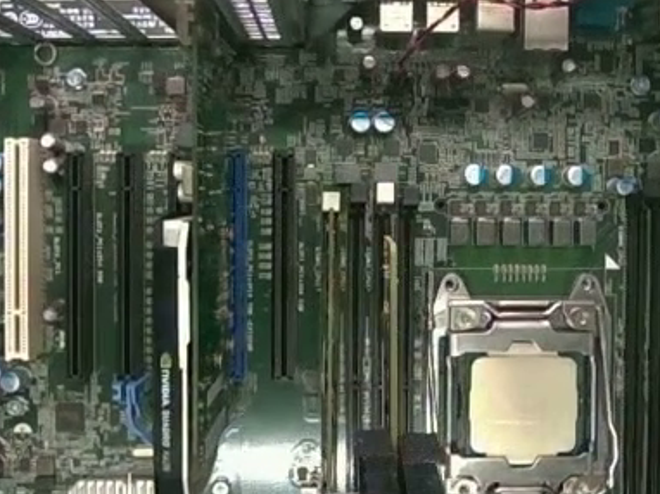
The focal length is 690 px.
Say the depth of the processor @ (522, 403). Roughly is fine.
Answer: 28 cm.
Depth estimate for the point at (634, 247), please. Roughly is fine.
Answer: 27 cm.
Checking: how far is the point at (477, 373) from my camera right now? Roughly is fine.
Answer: 27 cm.
